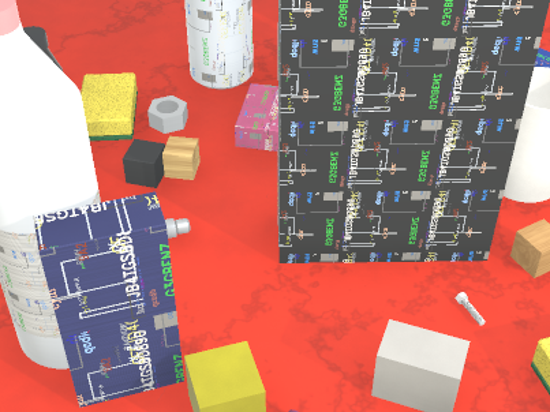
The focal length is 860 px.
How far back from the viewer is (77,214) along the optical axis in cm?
58.1

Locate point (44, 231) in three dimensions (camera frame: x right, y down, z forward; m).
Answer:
(-0.154, 0.017, 0.569)

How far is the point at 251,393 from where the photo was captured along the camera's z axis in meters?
0.626

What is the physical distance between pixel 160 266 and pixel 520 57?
30.8cm

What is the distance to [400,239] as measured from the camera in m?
0.772

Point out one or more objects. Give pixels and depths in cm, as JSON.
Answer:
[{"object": "cube", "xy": [225, 393], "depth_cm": 62.6}, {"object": "box", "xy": [403, 87], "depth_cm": 66.2}]

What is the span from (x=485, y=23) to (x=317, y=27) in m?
0.121

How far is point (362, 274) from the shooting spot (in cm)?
78.1

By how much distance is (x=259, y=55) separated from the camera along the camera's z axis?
1051mm

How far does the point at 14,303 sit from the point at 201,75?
0.413 metres

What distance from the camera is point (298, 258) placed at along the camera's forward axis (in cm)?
78.6

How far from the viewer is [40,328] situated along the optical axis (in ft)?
2.191

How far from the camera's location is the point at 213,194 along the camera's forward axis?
33.93 inches

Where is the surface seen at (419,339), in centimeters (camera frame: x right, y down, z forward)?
(11.1, 10.2, 66.1)

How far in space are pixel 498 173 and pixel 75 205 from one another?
350 millimetres
